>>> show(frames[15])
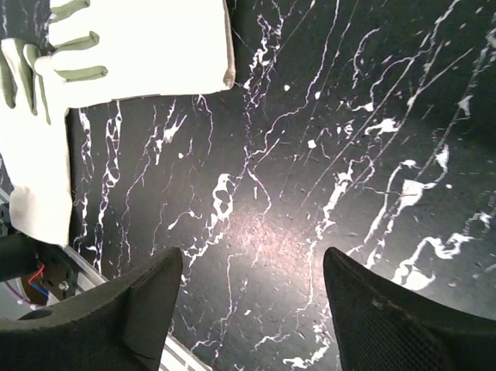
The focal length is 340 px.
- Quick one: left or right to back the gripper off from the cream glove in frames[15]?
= right
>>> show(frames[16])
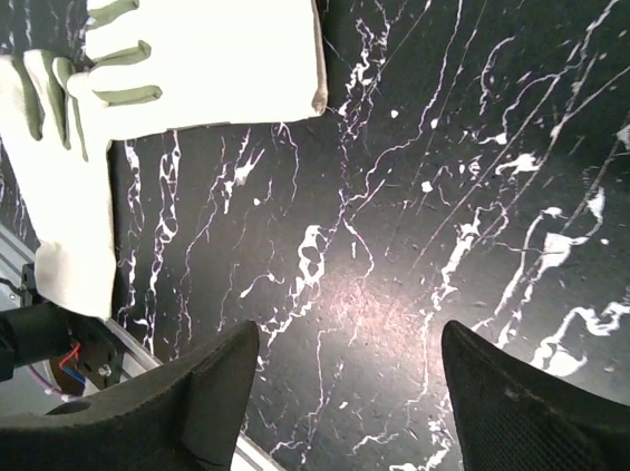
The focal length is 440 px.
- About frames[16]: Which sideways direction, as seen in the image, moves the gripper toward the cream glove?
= left
